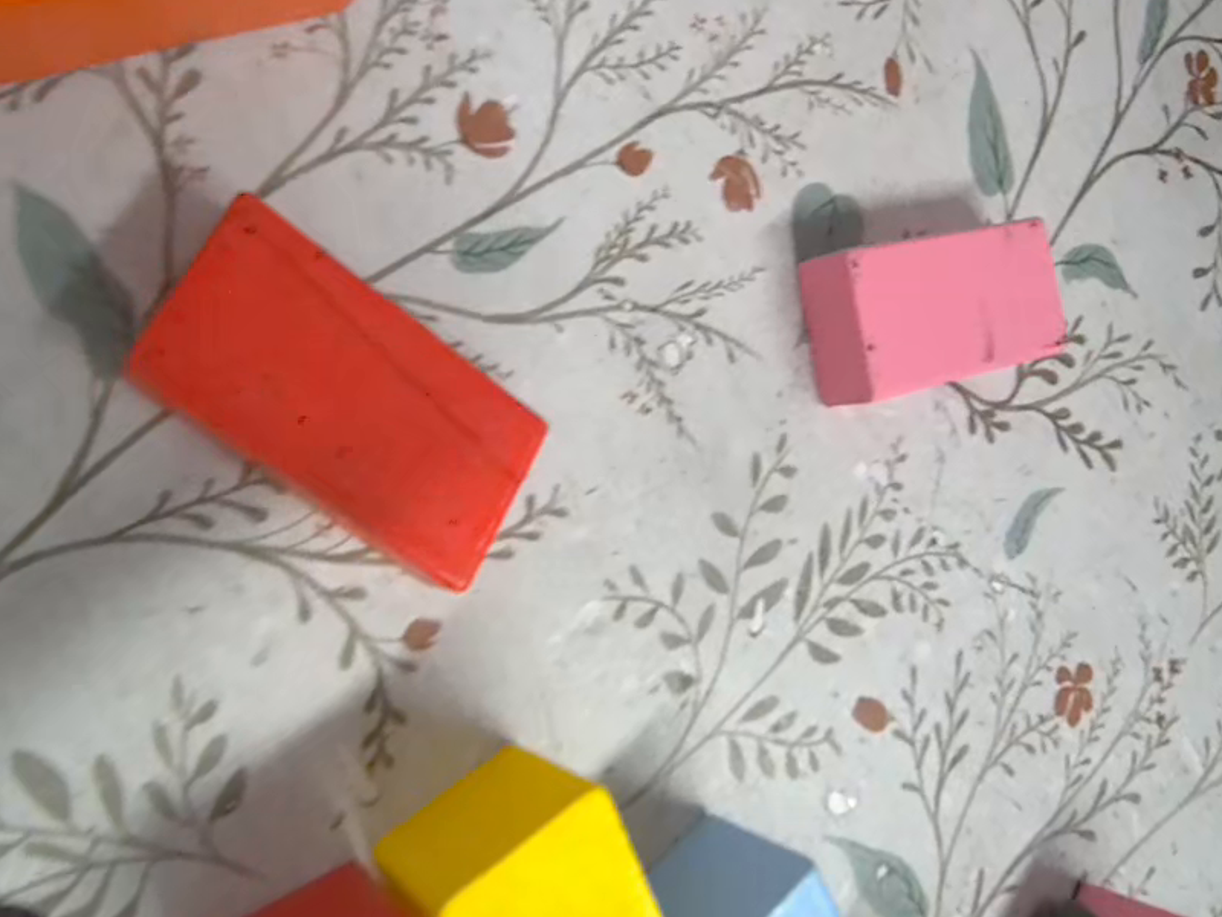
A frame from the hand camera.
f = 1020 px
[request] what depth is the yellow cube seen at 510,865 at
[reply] 145 millimetres, roughly.
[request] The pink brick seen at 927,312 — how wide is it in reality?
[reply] Best guess: 28 millimetres.
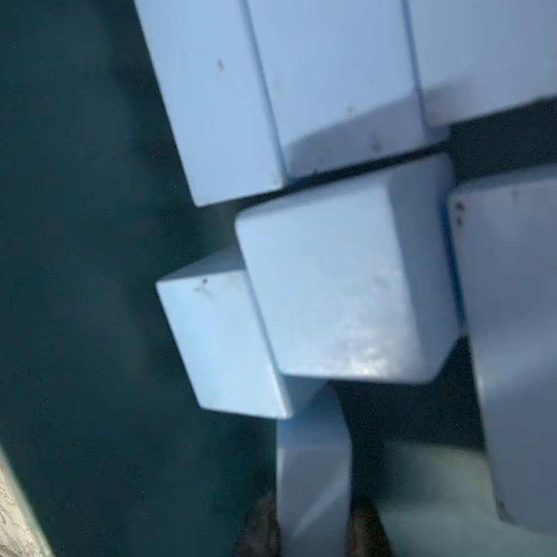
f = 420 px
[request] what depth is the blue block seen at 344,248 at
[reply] 65 millimetres, roughly.
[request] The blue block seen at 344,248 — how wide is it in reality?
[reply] Best guess: 34 millimetres.
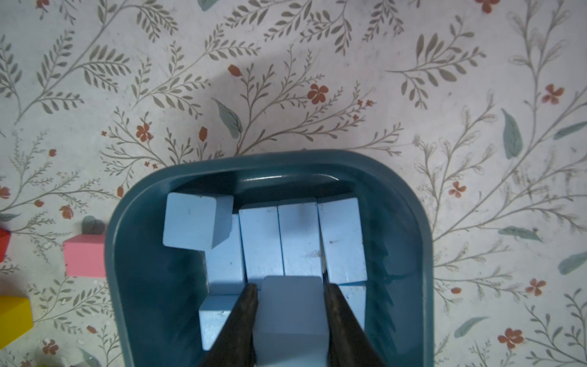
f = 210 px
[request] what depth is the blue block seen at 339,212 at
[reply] 146 millimetres, roughly.
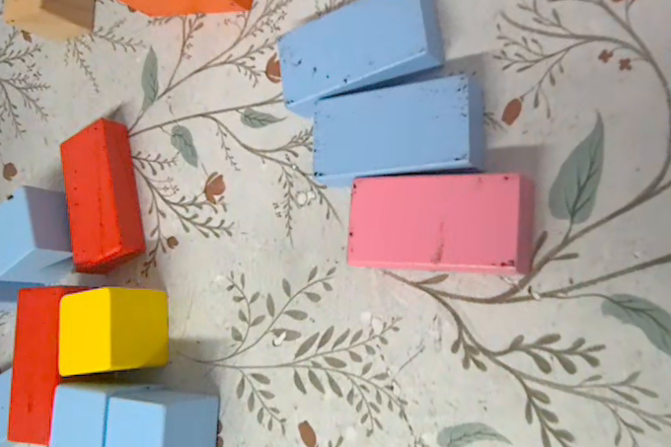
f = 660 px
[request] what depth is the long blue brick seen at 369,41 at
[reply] 236 millimetres, roughly.
